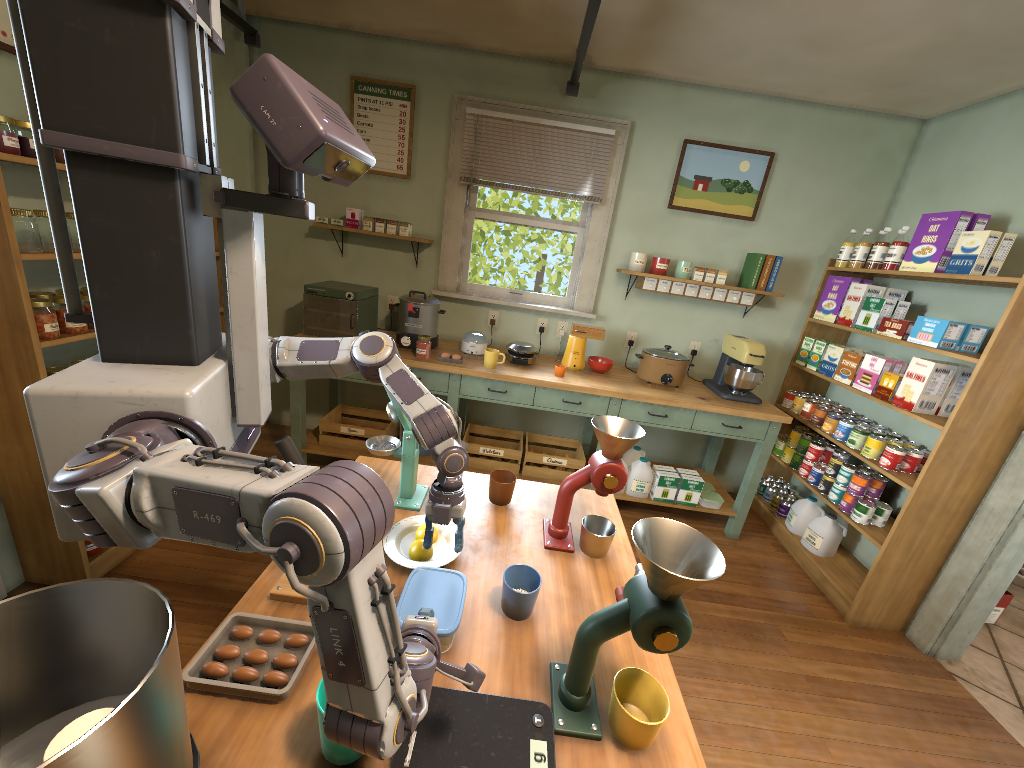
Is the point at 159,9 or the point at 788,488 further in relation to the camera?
the point at 788,488

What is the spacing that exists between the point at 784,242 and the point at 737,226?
1.056 ft

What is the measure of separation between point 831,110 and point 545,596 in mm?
3092

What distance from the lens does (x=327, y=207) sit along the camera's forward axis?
8.719 feet

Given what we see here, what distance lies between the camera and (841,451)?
95.72 inches

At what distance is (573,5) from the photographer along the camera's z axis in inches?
71.01

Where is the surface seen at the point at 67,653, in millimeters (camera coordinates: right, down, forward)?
(-375, 227, 347)

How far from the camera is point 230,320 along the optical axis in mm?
583

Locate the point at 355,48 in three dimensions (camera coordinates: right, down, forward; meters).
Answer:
(-0.905, -1.940, 2.383)

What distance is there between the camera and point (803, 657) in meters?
1.839

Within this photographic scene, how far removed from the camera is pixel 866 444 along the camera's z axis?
2.114 meters

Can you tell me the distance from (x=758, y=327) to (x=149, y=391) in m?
3.129

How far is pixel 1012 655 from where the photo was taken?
202.6 cm

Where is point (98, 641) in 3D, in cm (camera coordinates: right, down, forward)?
(-35.7, 22.2, 35.5)

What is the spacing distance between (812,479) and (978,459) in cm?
75.3

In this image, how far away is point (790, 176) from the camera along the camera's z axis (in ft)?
8.179

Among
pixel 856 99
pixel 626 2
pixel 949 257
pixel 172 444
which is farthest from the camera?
pixel 856 99

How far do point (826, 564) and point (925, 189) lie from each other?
85.63 inches

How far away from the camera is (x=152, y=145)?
1.542ft

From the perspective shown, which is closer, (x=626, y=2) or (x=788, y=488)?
(x=626, y=2)

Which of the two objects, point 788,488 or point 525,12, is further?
point 788,488

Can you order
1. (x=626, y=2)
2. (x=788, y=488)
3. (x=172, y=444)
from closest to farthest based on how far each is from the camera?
1. (x=172, y=444)
2. (x=626, y=2)
3. (x=788, y=488)

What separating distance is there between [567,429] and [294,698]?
2.570m
